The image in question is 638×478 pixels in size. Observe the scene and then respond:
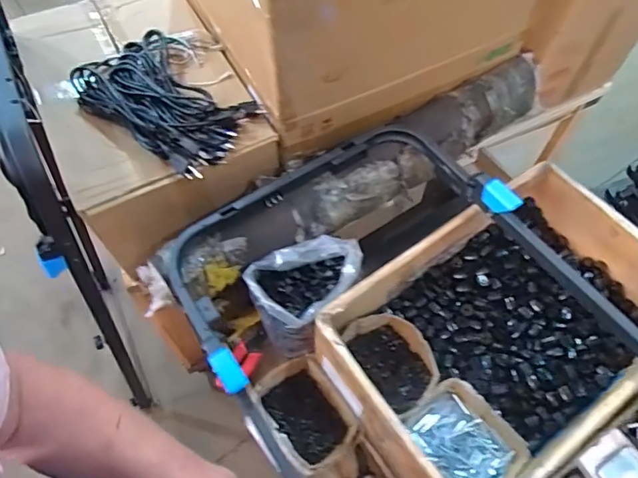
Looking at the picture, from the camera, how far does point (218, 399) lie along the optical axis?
4.829 ft

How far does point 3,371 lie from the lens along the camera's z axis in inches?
16.60

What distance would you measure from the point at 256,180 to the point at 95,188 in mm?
259

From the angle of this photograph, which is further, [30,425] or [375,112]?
[375,112]

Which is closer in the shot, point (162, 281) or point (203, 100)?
point (162, 281)

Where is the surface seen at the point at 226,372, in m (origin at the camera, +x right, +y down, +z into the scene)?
(-0.116, 0.168, 0.607)

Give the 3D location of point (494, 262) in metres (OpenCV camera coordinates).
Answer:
(0.330, 0.044, 0.909)

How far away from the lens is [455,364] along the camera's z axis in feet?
2.66

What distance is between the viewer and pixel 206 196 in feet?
2.74

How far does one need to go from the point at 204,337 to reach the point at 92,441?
0.21 m

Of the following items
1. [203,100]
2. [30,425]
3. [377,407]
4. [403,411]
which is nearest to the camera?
[30,425]

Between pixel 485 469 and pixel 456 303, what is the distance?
0.887 feet

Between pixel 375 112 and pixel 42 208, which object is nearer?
pixel 42 208

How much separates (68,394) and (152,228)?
0.40 m

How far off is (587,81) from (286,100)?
817 millimetres

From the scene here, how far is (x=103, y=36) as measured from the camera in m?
1.02

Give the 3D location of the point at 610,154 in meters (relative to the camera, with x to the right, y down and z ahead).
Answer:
(1.240, -0.361, 2.057)

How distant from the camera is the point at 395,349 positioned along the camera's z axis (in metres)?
0.85

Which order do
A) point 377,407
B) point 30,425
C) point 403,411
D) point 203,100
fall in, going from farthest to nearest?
point 203,100 → point 403,411 → point 377,407 → point 30,425

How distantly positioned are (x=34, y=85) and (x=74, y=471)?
77.2 centimetres

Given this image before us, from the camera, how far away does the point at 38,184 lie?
0.70 m

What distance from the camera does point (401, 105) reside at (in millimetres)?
923

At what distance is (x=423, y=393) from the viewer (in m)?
0.75
